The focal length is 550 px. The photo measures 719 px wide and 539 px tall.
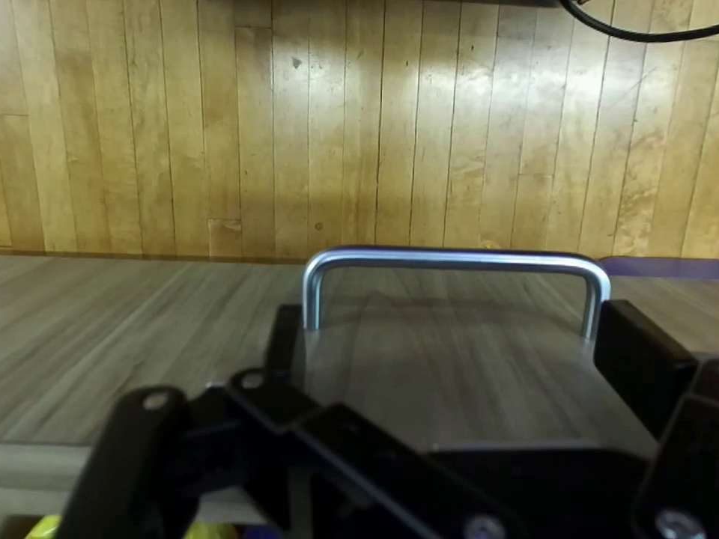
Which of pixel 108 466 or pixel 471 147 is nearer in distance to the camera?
pixel 108 466

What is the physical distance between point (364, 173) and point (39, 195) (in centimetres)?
53.4

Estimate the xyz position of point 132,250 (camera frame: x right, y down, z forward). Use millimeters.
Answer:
(-383, -32, 916)

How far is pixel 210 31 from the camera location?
0.81m

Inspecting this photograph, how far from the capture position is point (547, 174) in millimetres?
878

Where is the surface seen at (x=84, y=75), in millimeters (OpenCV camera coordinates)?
(-422, -297, 832)

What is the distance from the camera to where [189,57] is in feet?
2.70

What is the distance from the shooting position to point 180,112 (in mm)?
849

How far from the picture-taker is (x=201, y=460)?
0.373 feet

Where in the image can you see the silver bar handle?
(454, 258)

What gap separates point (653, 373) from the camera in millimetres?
134

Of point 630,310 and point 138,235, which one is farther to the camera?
point 138,235

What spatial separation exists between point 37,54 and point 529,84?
74.4cm

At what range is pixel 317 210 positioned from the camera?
0.89 m

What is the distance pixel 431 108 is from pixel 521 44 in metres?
0.16

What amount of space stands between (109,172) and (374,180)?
427 mm

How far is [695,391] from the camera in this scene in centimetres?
11.1

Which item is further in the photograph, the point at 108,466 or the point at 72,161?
the point at 72,161
